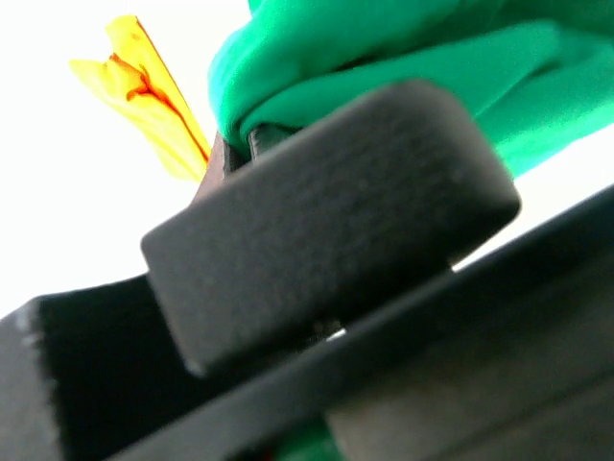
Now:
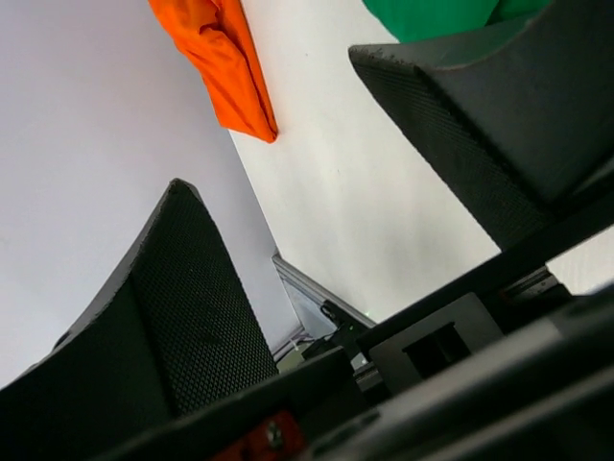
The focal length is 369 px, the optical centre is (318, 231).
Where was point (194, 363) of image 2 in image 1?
moved
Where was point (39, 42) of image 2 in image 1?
out of view
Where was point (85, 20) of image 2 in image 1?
out of view
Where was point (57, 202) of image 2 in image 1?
out of view
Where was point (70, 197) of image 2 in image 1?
out of view
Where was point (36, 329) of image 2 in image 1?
out of view
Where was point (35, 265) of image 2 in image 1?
out of view
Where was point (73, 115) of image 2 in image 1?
out of view
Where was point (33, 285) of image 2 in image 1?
out of view
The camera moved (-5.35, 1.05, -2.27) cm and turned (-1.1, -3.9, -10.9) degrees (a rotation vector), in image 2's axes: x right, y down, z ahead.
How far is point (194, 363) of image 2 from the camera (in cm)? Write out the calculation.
Match in image 1: it moved, so can't triangulate
Estimated depth ≈ 7.4 cm
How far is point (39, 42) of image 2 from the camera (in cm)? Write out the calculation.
Match in image 1: out of view, so can't triangulate
Estimated depth ≈ 52.3 cm
